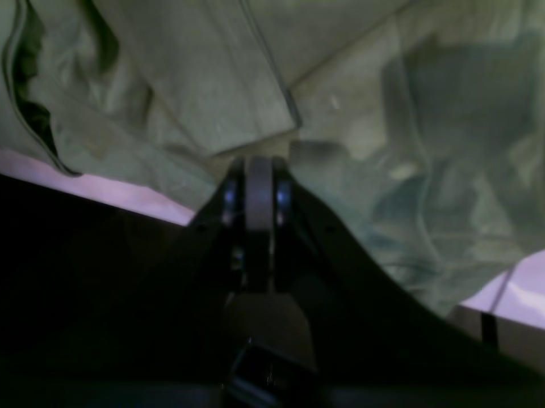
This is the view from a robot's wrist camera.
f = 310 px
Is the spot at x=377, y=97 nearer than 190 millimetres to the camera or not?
Yes.
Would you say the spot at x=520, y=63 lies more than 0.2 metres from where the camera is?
No.
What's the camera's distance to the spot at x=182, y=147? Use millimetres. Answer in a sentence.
The spot at x=182, y=147 is at a depth of 179 millimetres.
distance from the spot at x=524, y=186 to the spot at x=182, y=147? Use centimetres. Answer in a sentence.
The spot at x=524, y=186 and the spot at x=182, y=147 are 16.1 centimetres apart.
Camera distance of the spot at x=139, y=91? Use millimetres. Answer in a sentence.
The range from the camera to the spot at x=139, y=91 is 174 millimetres.
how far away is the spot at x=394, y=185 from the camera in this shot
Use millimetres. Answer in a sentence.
The spot at x=394, y=185 lies at roughly 142 millimetres from the camera.
